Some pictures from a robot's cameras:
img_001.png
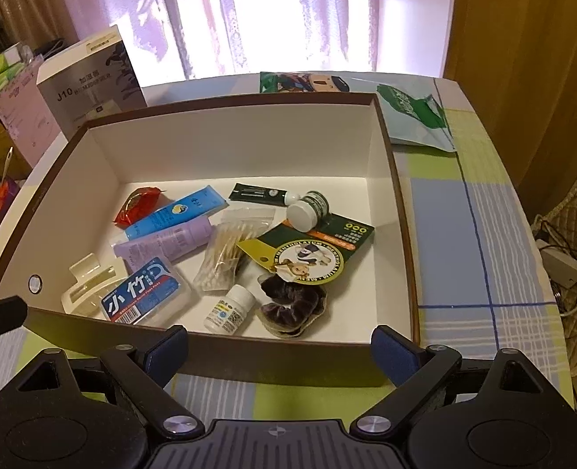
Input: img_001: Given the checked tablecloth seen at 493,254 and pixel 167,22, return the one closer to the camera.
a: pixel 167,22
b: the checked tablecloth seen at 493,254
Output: b: the checked tablecloth seen at 493,254
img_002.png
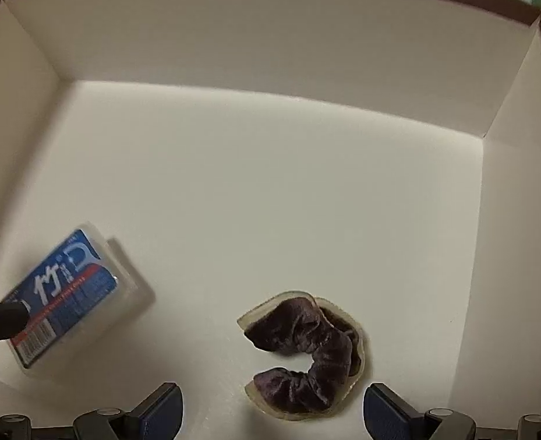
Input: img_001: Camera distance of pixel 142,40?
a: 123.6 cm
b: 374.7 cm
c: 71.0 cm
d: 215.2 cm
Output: a: 123.6 cm
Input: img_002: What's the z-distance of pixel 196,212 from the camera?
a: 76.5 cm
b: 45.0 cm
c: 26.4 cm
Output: c: 26.4 cm
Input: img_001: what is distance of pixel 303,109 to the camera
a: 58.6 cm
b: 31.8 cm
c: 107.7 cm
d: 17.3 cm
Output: b: 31.8 cm
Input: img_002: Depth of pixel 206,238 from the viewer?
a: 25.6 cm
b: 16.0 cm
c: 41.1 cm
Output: a: 25.6 cm
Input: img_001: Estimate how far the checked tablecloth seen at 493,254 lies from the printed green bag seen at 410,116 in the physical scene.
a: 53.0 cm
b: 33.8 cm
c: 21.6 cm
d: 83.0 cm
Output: c: 21.6 cm
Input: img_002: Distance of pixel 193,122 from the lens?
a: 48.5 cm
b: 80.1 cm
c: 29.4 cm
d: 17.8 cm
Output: c: 29.4 cm
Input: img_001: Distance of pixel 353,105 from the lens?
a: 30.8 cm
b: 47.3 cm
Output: a: 30.8 cm
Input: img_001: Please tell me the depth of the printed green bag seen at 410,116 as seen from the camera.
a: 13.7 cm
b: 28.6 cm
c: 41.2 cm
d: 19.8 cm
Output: c: 41.2 cm
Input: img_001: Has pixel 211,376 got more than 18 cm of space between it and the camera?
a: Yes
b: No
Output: a: Yes
